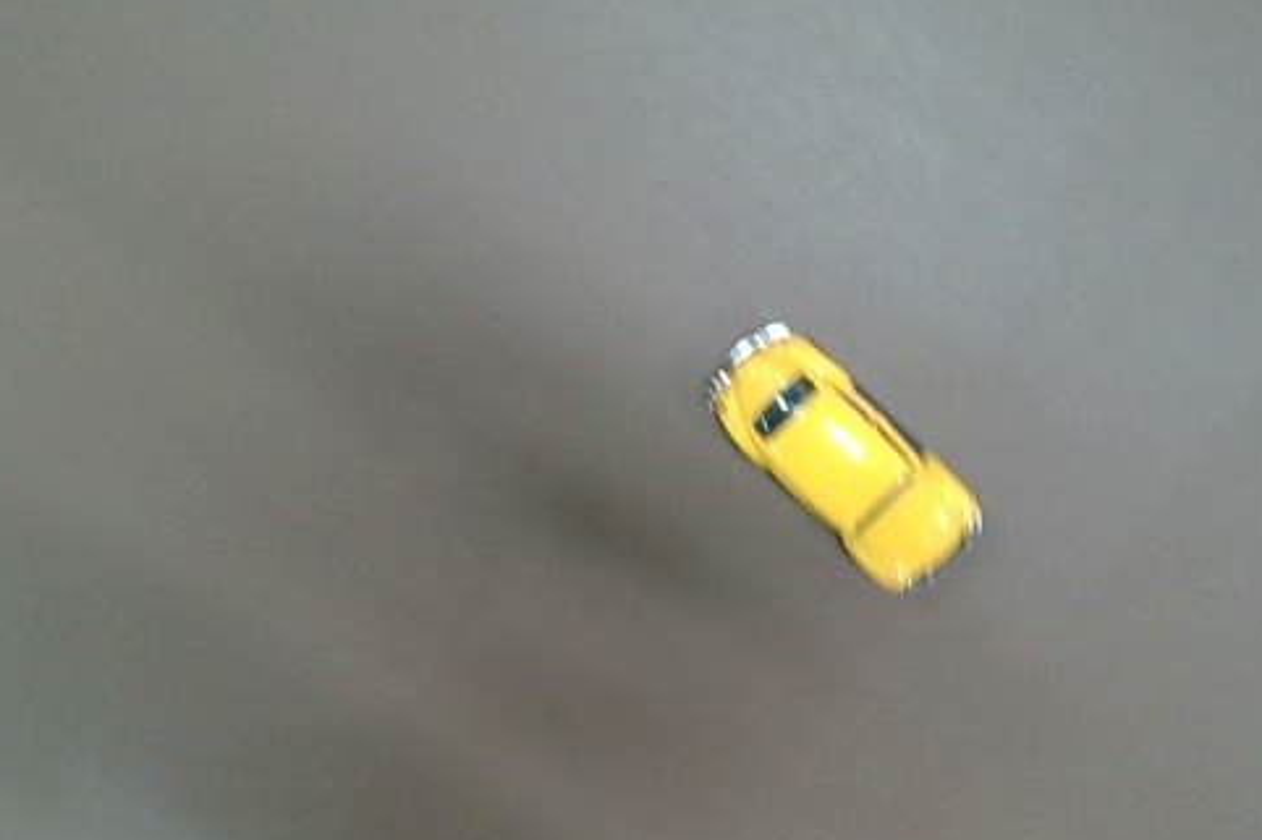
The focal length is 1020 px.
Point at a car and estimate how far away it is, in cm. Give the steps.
Pixel: (849, 456)
Edges: (796, 500), (882, 412)
Size in the image = √((882 - 796)² + (500 - 412)²) = 123 px
Actual size ≈ 4.3 cm
Depth = focal length × actual size / size in the image = 1020 × 4.3 / 123 = 35.7 cm
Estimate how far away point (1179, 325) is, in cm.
35.9
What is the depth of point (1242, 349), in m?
0.360
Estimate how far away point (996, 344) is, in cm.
36.6
